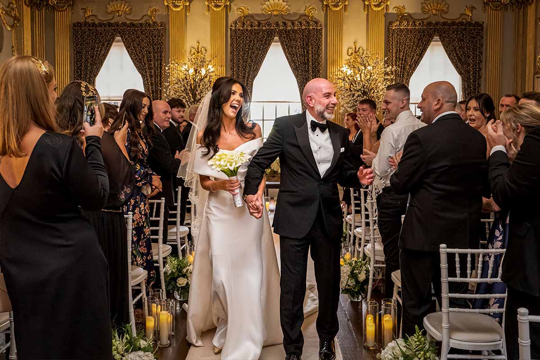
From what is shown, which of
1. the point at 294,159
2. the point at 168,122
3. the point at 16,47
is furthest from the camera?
the point at 16,47

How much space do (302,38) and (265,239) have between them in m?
9.15

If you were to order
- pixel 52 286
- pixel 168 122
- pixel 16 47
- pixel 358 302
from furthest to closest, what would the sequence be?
pixel 16 47
pixel 168 122
pixel 358 302
pixel 52 286

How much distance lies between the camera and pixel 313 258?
3.98 meters

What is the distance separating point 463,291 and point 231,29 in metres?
10.1

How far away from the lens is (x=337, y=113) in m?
12.5

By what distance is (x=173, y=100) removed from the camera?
788 cm

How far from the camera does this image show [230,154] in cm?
395

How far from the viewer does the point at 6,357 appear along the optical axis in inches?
149

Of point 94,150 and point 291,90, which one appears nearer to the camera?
point 94,150

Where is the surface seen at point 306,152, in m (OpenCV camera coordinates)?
(0.25, -0.19, 3.81)

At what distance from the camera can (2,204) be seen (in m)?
2.46

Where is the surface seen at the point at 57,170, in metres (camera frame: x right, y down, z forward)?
(-0.92, -0.04, 2.38)

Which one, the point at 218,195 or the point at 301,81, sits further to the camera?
the point at 301,81

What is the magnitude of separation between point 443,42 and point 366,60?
1803mm

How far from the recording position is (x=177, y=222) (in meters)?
5.78

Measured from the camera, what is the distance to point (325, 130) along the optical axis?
393cm

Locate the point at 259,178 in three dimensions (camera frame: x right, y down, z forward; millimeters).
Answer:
(-75, -11, 3875)

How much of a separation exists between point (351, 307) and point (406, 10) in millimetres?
9042

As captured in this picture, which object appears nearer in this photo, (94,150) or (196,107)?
(94,150)

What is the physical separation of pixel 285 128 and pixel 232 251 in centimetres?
102

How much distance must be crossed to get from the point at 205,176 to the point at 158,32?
30.5 ft

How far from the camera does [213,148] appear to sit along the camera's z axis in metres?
4.20
